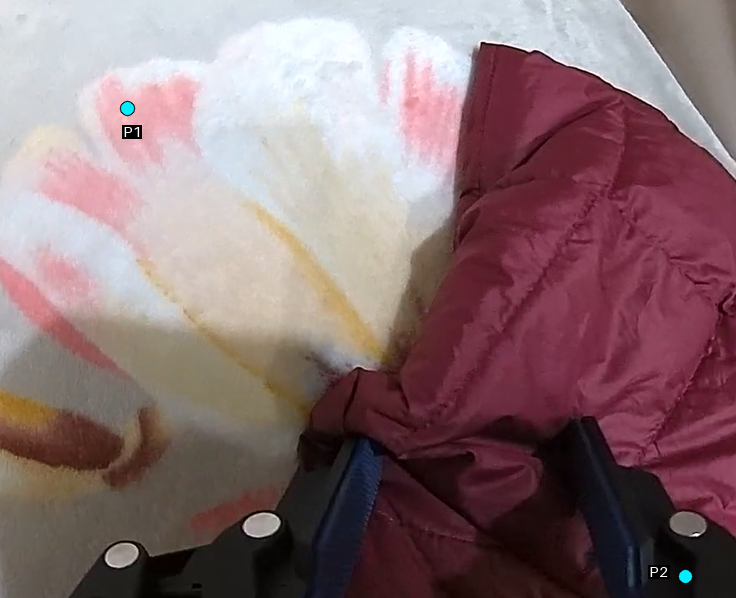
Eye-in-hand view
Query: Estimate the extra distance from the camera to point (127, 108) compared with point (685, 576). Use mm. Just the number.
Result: 77
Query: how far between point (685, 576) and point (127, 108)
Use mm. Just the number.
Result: 179
